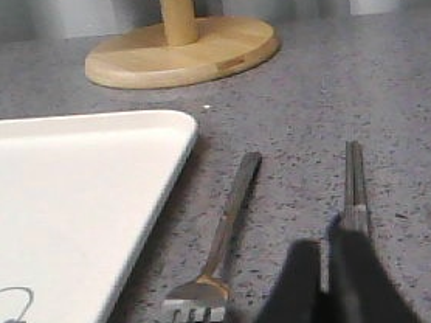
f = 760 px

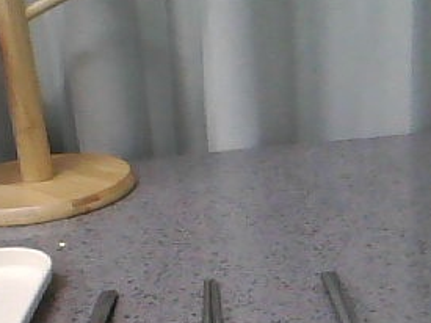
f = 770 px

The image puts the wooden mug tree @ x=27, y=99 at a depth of 22.2 in.
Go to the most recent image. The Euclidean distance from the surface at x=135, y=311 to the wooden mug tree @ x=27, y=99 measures 9.2 in.
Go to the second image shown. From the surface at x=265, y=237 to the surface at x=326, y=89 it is 9.5 in.
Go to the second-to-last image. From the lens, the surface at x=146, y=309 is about 12.2 in away.
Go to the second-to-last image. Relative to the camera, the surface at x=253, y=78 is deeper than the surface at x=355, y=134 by 4.3 in.
